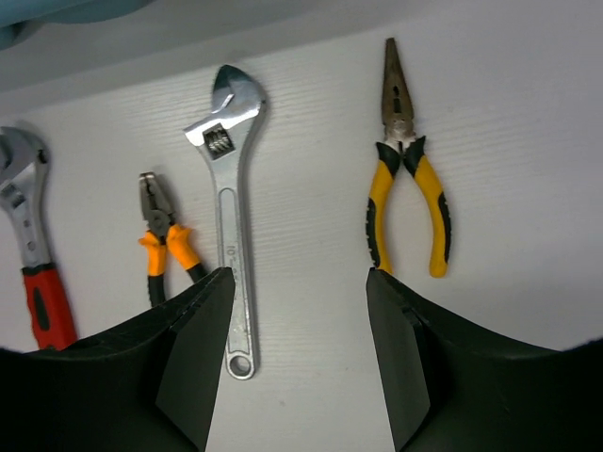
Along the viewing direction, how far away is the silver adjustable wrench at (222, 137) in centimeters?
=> 27.4 cm
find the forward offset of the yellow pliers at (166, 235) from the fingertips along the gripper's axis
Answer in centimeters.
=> 10.4 cm
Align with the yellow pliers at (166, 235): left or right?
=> Left
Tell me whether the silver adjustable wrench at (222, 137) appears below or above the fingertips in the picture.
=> Above
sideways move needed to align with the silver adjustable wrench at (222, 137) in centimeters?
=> 5.7 cm left
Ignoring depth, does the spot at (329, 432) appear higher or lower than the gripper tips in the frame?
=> Lower
